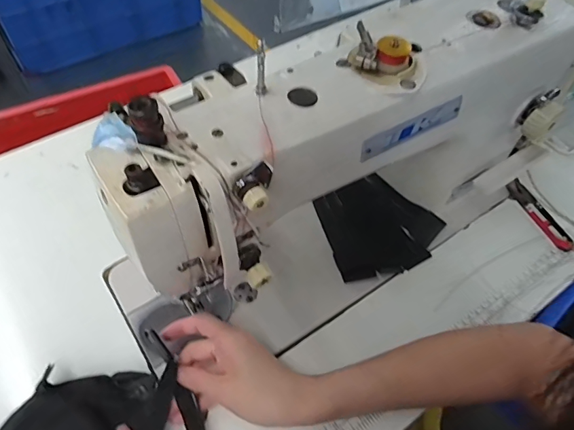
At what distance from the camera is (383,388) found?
35.2cm

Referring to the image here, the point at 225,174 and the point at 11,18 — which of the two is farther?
the point at 11,18

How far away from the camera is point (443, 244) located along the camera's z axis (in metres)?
0.503

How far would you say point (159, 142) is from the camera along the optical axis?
0.880 ft

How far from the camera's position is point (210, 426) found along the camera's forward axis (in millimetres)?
381

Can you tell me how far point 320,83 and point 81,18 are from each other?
189.8 cm

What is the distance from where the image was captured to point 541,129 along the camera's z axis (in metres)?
0.451

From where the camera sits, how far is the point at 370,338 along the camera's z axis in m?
0.440

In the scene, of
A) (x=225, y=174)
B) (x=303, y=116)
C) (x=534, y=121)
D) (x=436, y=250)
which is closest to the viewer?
(x=225, y=174)

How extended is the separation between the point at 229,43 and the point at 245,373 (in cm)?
198.6

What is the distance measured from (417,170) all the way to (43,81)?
195.4 centimetres

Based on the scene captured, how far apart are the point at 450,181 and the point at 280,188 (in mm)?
282

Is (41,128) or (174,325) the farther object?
(41,128)

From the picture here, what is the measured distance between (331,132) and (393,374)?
0.198m

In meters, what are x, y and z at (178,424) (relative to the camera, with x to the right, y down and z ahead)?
(-0.093, 0.178, 0.372)

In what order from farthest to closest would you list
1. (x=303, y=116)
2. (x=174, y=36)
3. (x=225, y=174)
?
1. (x=174, y=36)
2. (x=303, y=116)
3. (x=225, y=174)

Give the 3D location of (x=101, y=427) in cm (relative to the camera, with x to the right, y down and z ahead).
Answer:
(-15.4, 17.7, 36.1)

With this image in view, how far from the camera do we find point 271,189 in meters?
0.303

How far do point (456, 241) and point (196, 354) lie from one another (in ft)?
1.029

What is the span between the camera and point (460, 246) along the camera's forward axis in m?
0.509

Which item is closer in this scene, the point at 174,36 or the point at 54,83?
the point at 54,83

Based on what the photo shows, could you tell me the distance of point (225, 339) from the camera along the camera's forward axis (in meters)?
0.362

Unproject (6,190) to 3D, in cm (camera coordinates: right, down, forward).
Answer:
(-34.3, -3.0, 52.6)
